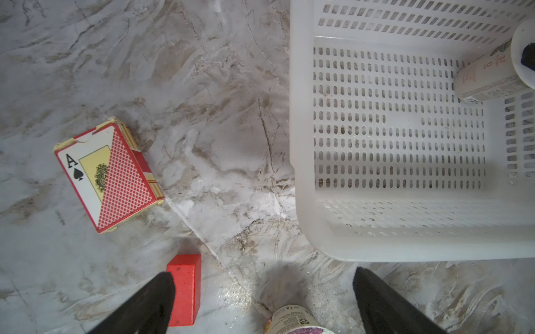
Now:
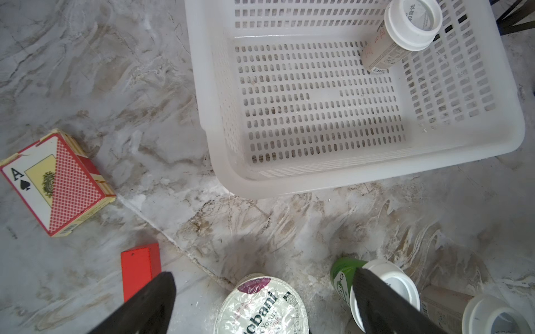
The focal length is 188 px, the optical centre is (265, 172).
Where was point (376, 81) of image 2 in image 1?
[466, 112]
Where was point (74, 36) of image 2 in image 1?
[139, 10]
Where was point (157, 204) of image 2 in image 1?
[204, 214]
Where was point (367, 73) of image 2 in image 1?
[457, 100]
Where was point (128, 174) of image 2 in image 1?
[179, 176]
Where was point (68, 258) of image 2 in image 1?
[111, 254]
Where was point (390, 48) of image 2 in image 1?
[506, 80]
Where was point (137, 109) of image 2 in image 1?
[196, 105]
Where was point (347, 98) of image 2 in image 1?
[428, 127]
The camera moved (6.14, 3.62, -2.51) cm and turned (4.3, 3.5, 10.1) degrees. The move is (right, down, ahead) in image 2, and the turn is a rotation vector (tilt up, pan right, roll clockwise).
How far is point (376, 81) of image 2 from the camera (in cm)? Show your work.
In image 1: (466, 112)
Lens distortion: small, but non-square pixels can throw off triangulation
Estimated depth ≈ 30.1 cm
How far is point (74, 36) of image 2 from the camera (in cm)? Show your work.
In image 1: (139, 10)
Lens distortion: small, but non-square pixels can throw off triangulation
Estimated depth ≈ 24.5 cm
